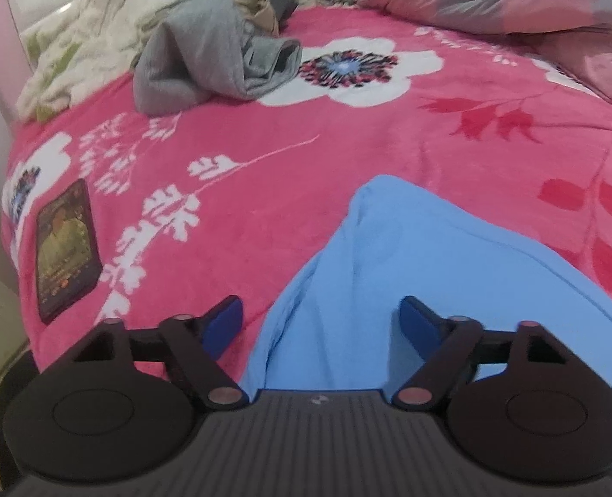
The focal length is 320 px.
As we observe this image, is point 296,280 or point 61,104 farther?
point 61,104

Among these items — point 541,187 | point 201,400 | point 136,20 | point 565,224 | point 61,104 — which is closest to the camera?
point 201,400

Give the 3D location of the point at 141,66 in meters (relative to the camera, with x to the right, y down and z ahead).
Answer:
(-0.212, -0.225, 0.322)

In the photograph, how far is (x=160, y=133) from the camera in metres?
0.338

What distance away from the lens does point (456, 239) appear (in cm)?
19.0

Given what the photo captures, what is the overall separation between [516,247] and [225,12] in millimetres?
364

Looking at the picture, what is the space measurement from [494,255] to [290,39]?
346 millimetres

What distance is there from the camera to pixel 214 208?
0.782ft

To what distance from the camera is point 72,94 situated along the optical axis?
1.395ft

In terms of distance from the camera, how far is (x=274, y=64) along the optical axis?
355 mm

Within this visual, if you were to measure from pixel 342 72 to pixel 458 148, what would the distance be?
0.674 feet

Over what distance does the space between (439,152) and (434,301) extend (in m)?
0.151

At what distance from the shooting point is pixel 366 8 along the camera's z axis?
567 mm

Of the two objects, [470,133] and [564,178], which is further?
[470,133]

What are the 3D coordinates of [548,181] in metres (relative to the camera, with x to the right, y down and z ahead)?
(0.214, -0.056, 0.221)

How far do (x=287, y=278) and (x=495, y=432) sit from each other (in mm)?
160

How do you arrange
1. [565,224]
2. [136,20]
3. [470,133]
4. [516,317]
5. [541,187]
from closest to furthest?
1. [516,317]
2. [565,224]
3. [541,187]
4. [470,133]
5. [136,20]

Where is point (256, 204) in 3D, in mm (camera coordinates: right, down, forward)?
(-37, -33, 238)

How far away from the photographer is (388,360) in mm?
154

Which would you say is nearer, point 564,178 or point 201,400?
point 201,400

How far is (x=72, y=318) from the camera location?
19.0 centimetres

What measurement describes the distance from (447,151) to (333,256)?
0.511ft

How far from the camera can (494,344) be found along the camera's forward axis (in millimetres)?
78
